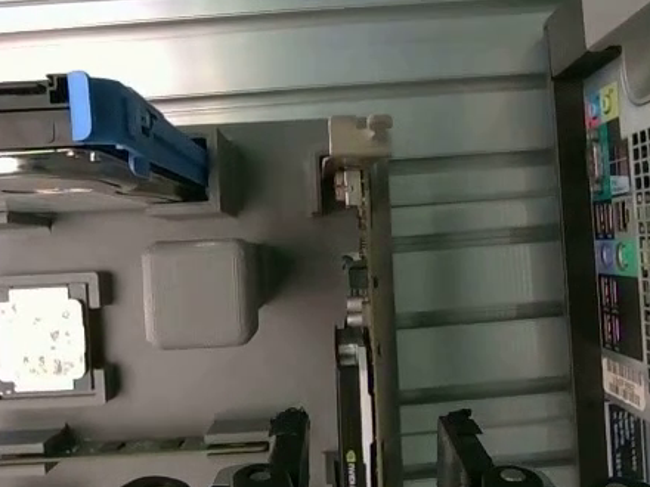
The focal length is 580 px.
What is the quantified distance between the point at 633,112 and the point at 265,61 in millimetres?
175

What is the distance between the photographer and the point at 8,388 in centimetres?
28.3

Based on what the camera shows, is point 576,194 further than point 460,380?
No

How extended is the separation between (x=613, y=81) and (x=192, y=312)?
20.8cm

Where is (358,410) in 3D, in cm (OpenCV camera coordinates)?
(1.3, 6.3, 21.7)

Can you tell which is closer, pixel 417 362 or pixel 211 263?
pixel 211 263

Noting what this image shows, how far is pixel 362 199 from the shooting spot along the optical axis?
0.709 feet

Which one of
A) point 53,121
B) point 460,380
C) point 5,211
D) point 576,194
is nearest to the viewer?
point 53,121

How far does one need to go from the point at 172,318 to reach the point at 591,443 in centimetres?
22.8

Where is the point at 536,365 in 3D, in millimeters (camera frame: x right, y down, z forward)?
(110, 63, 296)

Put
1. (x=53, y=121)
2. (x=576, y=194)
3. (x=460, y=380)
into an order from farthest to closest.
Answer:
(x=460, y=380)
(x=576, y=194)
(x=53, y=121)

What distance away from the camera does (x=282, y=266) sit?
0.29 metres

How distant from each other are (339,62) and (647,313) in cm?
18.7

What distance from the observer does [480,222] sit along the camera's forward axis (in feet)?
0.98

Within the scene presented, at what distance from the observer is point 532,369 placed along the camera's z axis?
0.30 metres

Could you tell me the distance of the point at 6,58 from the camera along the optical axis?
0.30m

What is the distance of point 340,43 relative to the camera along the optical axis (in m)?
0.30

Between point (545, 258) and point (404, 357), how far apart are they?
89 mm

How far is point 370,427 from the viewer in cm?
21.7

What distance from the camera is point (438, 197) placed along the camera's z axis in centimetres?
29.9

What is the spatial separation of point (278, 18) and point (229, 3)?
26 mm

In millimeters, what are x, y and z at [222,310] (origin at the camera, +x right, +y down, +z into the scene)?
(-27, 18, 153)

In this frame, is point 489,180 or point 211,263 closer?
point 211,263
